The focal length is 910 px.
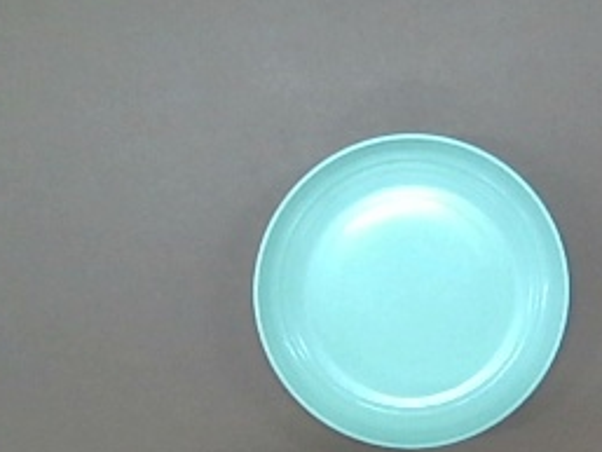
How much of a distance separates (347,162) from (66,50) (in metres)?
0.193

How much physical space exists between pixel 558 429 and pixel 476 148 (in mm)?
193

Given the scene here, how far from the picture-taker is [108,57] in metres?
0.603

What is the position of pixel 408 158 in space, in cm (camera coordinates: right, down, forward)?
(6.9, -4.2, 57.5)

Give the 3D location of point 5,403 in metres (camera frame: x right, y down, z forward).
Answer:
(-0.193, 0.118, 0.608)

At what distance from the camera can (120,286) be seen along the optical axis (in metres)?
0.603

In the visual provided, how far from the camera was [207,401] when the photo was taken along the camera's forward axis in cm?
59.8

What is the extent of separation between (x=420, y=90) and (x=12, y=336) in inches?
12.16

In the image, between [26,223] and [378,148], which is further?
[26,223]

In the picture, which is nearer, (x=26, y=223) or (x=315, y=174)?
(x=315, y=174)

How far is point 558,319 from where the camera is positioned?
0.556 metres

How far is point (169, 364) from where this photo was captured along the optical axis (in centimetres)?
60.0

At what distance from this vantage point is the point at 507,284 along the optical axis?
577 millimetres

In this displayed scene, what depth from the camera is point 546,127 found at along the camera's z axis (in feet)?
1.908

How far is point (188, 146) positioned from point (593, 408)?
12.41 inches

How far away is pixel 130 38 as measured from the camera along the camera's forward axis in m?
0.602

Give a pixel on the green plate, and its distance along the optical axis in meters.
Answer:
(411,293), 0.582 meters
